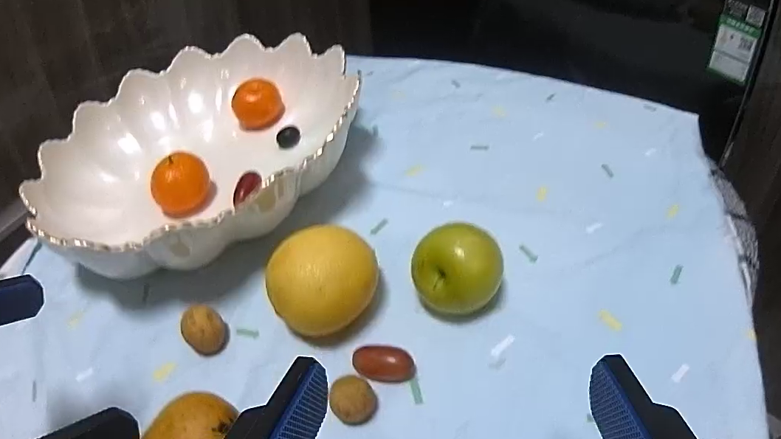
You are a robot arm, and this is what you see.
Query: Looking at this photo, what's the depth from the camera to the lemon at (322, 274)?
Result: The lemon at (322, 274) appears at a camera distance of 20.8 centimeters.
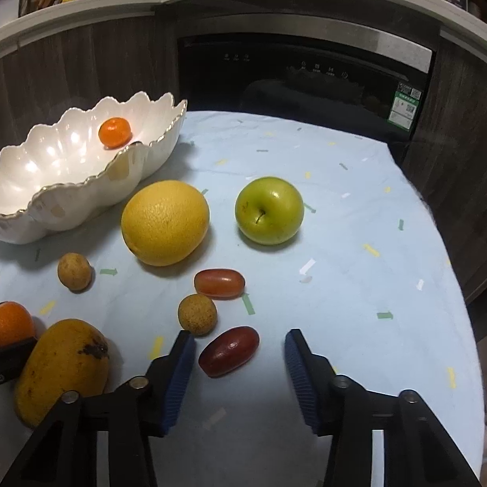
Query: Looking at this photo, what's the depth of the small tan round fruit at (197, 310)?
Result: The small tan round fruit at (197, 310) appears at a camera distance of 12.3 centimeters.
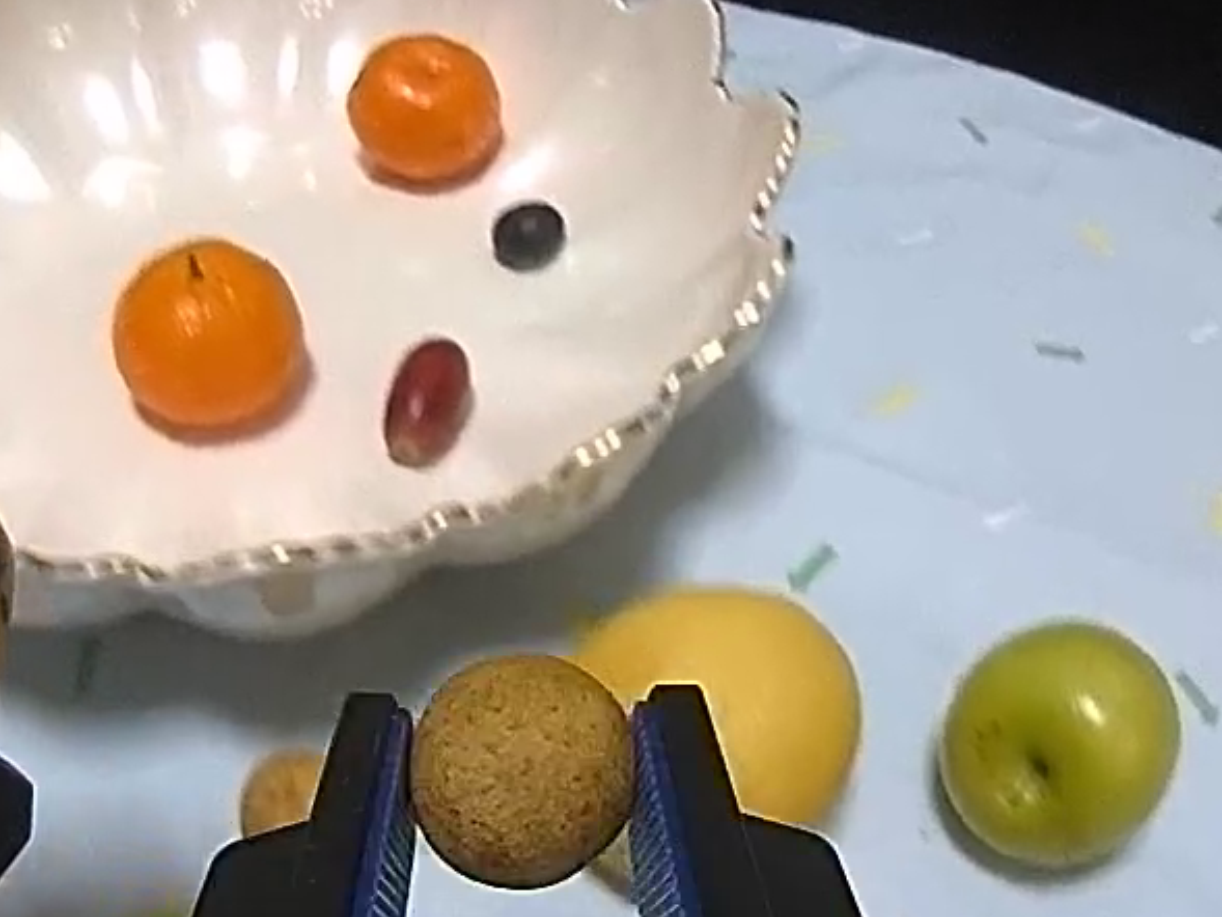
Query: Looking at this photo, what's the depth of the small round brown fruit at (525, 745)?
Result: The small round brown fruit at (525, 745) appears at a camera distance of 11.0 centimeters.
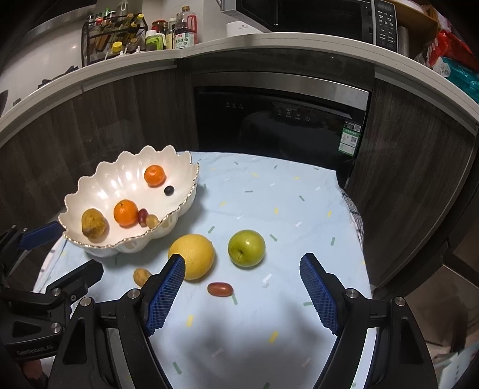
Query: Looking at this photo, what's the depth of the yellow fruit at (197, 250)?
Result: The yellow fruit at (197, 250) appears at a camera distance of 20.3 centimeters.
